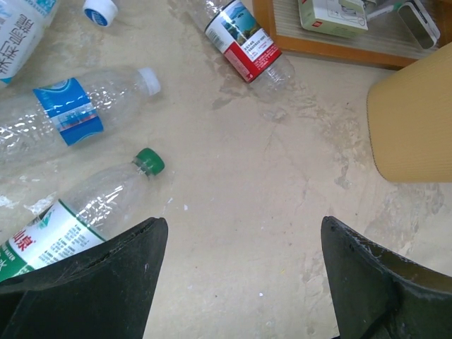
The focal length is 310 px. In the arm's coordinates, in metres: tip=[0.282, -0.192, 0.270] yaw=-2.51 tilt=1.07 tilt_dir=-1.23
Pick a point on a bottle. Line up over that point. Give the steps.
Bottle: pixel (24, 130)
Where the gripper would land: (154, 220)
Gap right in the image ≈ -0.139 m
Gap up in the image ≈ 0.093 m
Image right, in the arm's axes = (cos(yaw), sin(yaw)) = (cos(-2.51), sin(-2.51)) = (-0.807, -0.590)
Image up, in the arm's axes = (-sin(yaw), cos(yaw)) = (0.590, -0.807)
Move = gap right × image right + gap up × image up = -0.139 × (-0.807, -0.590) + 0.093 × (0.590, -0.807) = (0.167, 0.007) m
Target = tip + move = (0.282, -0.192) + (0.167, 0.007) = (0.449, -0.185) m
Length of the move = √(0.167² + 0.007²) = 0.167 m
Lined up already (within 0.02 m)? 0.167 ≥ 0.02, so no
